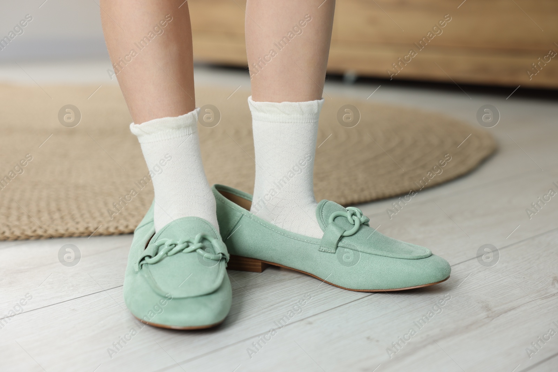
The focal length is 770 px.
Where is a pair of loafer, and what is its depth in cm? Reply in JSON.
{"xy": [255, 245], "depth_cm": 79.9}
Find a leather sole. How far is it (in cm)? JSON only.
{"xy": [263, 266], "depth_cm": 82.1}
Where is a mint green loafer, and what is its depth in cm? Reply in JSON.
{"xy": [328, 253], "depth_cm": 77.3}
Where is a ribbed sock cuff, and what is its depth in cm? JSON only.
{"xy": [286, 111], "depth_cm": 78.6}
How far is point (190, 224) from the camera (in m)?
0.74
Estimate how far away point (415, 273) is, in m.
0.74
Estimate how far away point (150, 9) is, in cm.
73.3
